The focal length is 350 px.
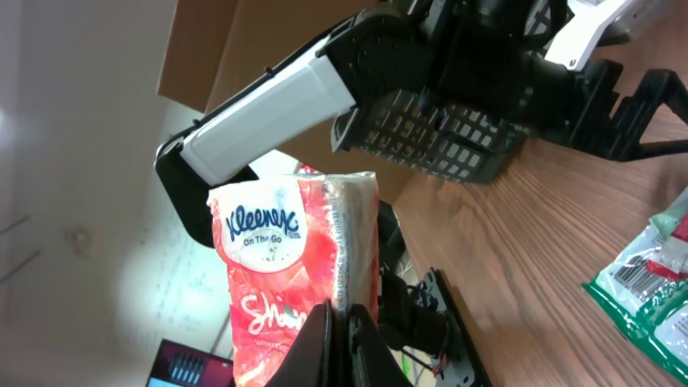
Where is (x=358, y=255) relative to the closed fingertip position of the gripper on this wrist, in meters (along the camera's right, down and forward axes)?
(0.005, -0.018, 0.002)

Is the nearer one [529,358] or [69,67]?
[529,358]

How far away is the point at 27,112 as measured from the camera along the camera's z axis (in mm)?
2496

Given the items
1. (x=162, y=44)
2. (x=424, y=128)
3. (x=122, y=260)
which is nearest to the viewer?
(x=424, y=128)

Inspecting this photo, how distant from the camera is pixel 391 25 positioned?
254mm

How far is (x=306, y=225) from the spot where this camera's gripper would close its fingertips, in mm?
28

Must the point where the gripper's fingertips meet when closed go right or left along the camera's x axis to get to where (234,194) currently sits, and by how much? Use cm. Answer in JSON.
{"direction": "left", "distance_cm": 3.4}

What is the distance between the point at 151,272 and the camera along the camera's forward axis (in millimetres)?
2985

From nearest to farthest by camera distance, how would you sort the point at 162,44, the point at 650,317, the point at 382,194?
the point at 650,317
the point at 382,194
the point at 162,44

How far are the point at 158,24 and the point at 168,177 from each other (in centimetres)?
255.3

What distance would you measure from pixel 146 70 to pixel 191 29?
1.870 metres

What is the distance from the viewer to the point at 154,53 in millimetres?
2409

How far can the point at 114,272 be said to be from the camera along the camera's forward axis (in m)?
2.980

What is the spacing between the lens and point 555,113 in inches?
10.96

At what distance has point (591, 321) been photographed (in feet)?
1.150

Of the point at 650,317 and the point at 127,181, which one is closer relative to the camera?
the point at 650,317

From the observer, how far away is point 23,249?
112.88 inches

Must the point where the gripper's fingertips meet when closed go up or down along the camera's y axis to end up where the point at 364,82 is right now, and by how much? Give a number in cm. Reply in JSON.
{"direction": "up", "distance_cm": 12.0}

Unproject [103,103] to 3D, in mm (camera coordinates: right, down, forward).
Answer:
(-1720, -649, 2508)

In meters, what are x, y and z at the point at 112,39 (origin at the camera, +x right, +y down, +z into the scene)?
(-1.569, -1.058, 2.373)

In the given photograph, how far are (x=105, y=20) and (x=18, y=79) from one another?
0.761 meters

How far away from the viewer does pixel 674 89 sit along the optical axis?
0.768 feet

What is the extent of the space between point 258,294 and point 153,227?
3.119 metres

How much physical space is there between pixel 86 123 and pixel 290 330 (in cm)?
312.1

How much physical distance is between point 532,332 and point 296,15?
0.854 metres

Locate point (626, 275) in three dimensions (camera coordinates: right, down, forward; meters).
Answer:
(0.266, 0.077, 0.321)

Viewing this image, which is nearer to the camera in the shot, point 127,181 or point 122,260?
point 127,181
